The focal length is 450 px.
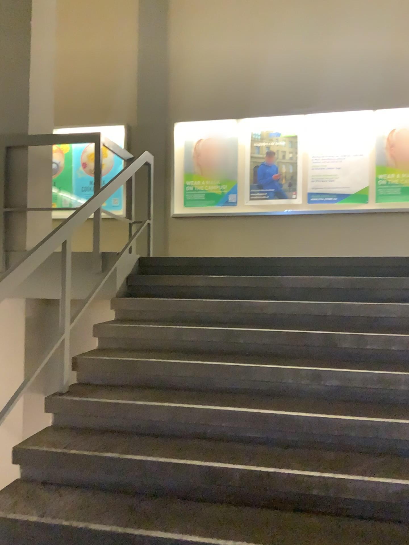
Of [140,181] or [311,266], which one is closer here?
[311,266]

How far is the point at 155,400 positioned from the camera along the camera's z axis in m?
2.45

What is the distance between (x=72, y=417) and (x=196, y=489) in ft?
2.59

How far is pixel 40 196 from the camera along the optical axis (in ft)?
12.1

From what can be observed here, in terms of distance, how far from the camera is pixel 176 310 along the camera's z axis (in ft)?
10.4

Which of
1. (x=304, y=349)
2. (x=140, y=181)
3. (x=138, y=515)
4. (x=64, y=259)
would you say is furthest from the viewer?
(x=140, y=181)

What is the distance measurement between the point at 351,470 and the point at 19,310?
8.64 ft

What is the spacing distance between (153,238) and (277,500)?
2606 mm

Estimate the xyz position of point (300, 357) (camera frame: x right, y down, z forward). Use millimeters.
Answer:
(555, 523, 2607)

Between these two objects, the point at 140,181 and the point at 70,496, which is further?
the point at 140,181

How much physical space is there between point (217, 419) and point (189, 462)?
0.33m

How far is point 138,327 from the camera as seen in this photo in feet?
10.2

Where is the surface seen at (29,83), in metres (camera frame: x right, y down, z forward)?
(-1.39, -1.47, 3.63)

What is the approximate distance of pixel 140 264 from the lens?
3.96m

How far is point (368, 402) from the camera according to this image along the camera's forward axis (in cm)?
227

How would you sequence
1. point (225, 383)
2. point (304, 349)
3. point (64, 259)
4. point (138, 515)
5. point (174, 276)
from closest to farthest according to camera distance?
1. point (138, 515)
2. point (225, 383)
3. point (304, 349)
4. point (64, 259)
5. point (174, 276)

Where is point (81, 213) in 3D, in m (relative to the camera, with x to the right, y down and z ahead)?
(-0.75, -0.33, 2.77)

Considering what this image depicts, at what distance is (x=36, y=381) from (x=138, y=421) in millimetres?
1523

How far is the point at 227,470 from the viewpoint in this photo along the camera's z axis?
194cm

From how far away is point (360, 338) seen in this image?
8.89 feet

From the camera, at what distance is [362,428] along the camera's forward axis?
215cm

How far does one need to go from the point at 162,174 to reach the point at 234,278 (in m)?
1.25

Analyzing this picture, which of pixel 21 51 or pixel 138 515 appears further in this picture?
pixel 21 51
